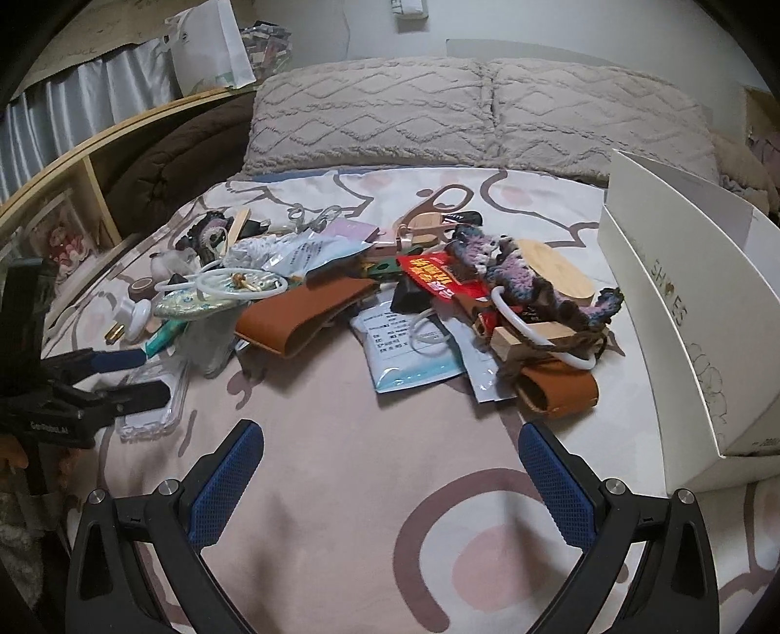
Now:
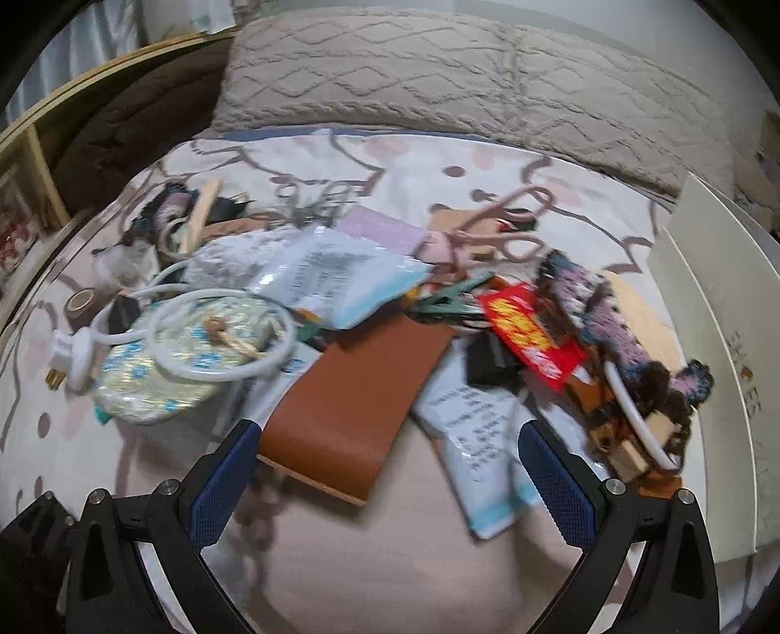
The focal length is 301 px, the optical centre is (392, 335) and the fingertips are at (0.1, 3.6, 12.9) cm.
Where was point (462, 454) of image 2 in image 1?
[375, 343]
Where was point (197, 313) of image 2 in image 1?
[228, 278]
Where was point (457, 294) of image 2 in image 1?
[393, 261]
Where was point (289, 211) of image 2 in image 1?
[297, 228]
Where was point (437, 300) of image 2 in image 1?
[380, 266]
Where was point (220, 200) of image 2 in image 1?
[249, 222]
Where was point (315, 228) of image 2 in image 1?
[309, 233]
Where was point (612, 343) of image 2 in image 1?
[509, 277]
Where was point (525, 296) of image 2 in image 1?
[441, 257]
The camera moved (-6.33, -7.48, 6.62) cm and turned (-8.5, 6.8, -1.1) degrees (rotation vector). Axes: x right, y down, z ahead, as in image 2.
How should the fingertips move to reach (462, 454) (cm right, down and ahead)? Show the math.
Same point in image 1: (375, 343)
Lens distortion: small
With the camera's turn undone = (375, 343) rotated by (8.5, -6.8, 1.1) degrees = (339, 297)
Parallax in y = 297 - 454 = -157 px
Pixels from centre = 297 - 335 = -38 px
Depth = (focal length × move down - pixels from centre × move ahead) / parallax = (301 × (-7.48) - (-38) × 6.62) / (-157) = (-2251.48 - (-251.56)) / (-157) = -1999.92 / (-157) = 12.7 cm
Right of the camera ≈ 3.2 cm
Down from the camera ≈ 5.4 cm
Offset = (right, down, depth) - fingertips = (3.2, 5.4, 12.7) - (0.1, 3.6, 12.9) = (3.1, 1.8, -0.2) cm
Is that point where the fingertips would close? maybe
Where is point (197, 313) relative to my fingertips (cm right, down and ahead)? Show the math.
Same point in image 1: (228, 278)
Lens distortion: too large to triangulate
Depth ≈ 13.7 cm
Right of the camera ≈ -10.5 cm
Down from the camera ≈ -1.2 cm
Offset = (right, down, depth) - fingertips = (-10.5, -1.2, 13.7) - (0.1, 3.6, 12.9) = (-10.6, -4.8, 0.8) cm
Is that point where the fingertips would close? no
